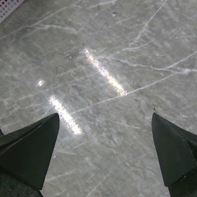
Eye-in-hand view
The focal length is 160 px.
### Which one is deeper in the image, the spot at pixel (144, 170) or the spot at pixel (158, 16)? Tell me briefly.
The spot at pixel (158, 16) is more distant.

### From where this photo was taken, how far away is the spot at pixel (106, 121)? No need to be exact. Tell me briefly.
About 37 cm.

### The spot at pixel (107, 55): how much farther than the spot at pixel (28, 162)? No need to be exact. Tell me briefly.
Around 30 cm, I think.

